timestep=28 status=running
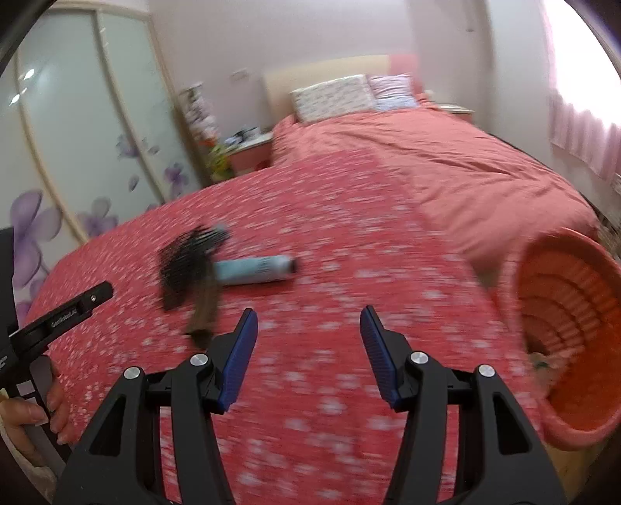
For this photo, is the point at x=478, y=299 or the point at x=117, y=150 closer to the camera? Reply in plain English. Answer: The point at x=478, y=299, I think.
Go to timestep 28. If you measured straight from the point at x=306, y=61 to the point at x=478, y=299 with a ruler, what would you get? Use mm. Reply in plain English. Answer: My estimate is 2257 mm.
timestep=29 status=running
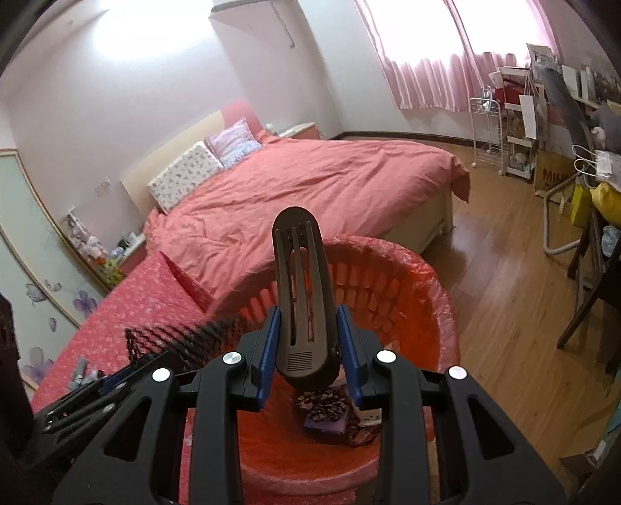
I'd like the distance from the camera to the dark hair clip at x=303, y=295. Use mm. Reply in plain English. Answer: Depth: 118 mm.
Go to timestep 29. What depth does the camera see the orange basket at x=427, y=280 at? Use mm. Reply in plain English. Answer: It's 183 mm away.
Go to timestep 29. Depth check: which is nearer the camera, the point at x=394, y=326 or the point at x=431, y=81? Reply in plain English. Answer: That would be the point at x=394, y=326.
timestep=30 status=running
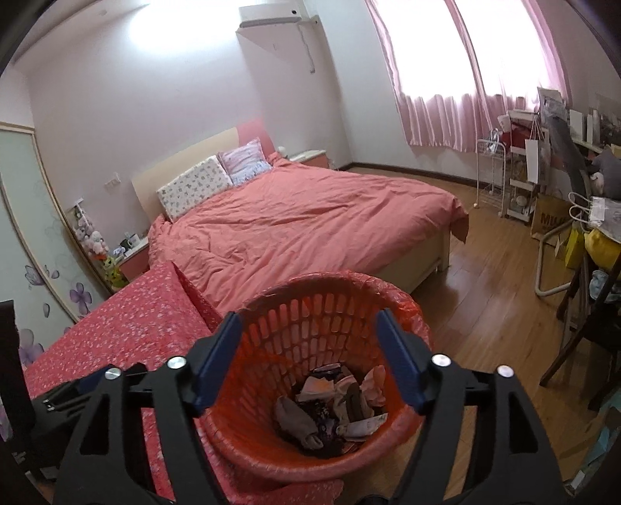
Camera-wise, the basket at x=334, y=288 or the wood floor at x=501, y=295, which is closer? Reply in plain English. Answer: It's the basket.
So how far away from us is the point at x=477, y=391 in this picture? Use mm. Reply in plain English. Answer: The depth is 62 mm.
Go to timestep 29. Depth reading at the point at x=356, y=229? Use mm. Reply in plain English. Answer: Somewhere near 681 mm.
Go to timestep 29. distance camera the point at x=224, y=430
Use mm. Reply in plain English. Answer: It's about 45 mm away.
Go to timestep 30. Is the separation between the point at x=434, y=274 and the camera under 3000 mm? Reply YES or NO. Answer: YES
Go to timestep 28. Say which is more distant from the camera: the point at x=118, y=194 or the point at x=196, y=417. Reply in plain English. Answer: The farther one is the point at x=118, y=194.
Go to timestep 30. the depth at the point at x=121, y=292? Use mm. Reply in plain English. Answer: Roughly 475 mm.
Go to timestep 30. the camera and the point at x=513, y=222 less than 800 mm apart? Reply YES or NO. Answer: NO
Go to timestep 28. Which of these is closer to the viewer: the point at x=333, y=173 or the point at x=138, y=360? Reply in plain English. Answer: It's the point at x=138, y=360.
